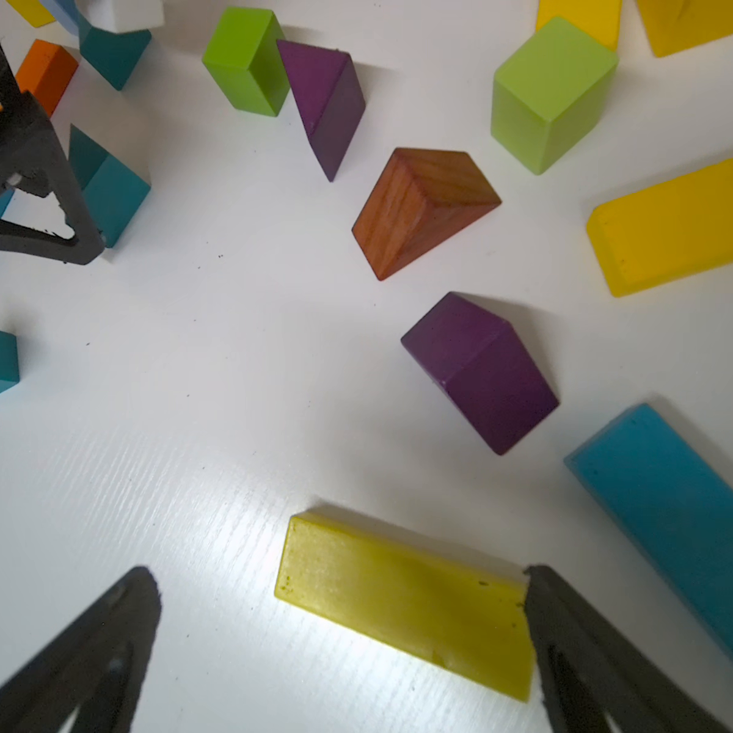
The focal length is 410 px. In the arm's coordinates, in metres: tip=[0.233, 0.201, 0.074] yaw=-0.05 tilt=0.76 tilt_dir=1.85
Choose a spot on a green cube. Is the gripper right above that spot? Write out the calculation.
Green cube: pixel (554, 80)
Going straight down, the gripper lands at: (381, 550)
Error right in the image ≈ 0.069 m
Error up in the image ≈ 0.152 m
Image right, in the arm's axes = (cos(yaw), sin(yaw)) = (cos(-0.05), sin(-0.05)) = (0.999, -0.050)
Image up, in the arm's axes = (-sin(yaw), cos(yaw)) = (0.050, 0.999)
Move = error right * image right + error up * image up = 0.069 * (0.999, -0.050) + 0.152 * (0.050, 0.999) = (0.077, 0.148) m
Target = tip + move = (0.233, 0.201) + (0.077, 0.148) = (0.310, 0.349) m
Distance to move = sqrt(0.077^2 + 0.148^2) = 0.167 m
Lined up (within 0.02 m)? 0.167 >= 0.02, so no
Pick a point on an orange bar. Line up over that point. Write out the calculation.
Orange bar: pixel (49, 67)
Going straight down, the gripper lands at: (381, 550)
Error right in the image ≈ -0.212 m
Error up in the image ≈ 0.260 m
Image right, in the arm's axes = (cos(yaw), sin(yaw)) = (cos(-0.05), sin(-0.05)) = (0.999, -0.050)
Image up, in the arm's axes = (-sin(yaw), cos(yaw)) = (0.050, 0.999)
Move = error right * image right + error up * image up = -0.212 * (0.999, -0.050) + 0.260 * (0.050, 0.999) = (-0.199, 0.270) m
Target = tip + move = (0.233, 0.201) + (-0.199, 0.270) = (0.034, 0.471) m
Distance to move = sqrt((-0.199)^2 + 0.270^2) = 0.335 m
Already lined up (within 0.02 m)? 0.335 >= 0.02, so no
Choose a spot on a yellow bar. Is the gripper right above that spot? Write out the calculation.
Yellow bar: pixel (656, 222)
Going straight down, the gripper lands at: (381, 550)
Error right in the image ≈ 0.097 m
Error up in the image ≈ 0.103 m
Image right, in the arm's axes = (cos(yaw), sin(yaw)) = (cos(-0.05), sin(-0.05)) = (0.999, -0.050)
Image up, in the arm's axes = (-sin(yaw), cos(yaw)) = (0.050, 0.999)
Move = error right * image right + error up * image up = 0.097 * (0.999, -0.050) + 0.103 * (0.050, 0.999) = (0.102, 0.098) m
Target = tip + move = (0.233, 0.201) + (0.102, 0.098) = (0.335, 0.299) m
Distance to move = sqrt(0.102^2 + 0.098^2) = 0.141 m
Lined up (within 0.02 m)? 0.141 >= 0.02, so no
